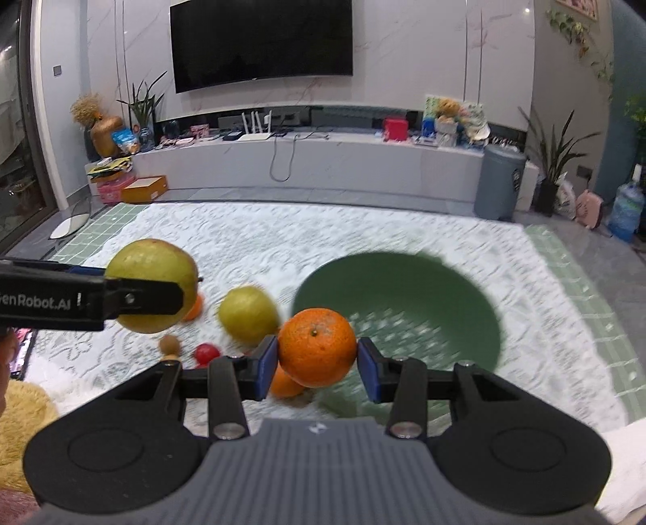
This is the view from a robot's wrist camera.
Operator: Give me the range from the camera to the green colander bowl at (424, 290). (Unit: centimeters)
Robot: The green colander bowl at (424, 290) sits about 33.7 centimeters away.
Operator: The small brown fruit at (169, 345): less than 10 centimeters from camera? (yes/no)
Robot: No.
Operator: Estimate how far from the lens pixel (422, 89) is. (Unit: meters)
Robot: Its depth is about 1.551 meters.
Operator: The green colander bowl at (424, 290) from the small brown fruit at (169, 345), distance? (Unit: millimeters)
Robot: roughly 300 millimeters
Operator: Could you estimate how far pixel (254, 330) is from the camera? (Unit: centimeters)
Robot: I'd say 30.8 centimeters.
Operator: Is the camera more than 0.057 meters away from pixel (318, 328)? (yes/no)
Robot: Yes.
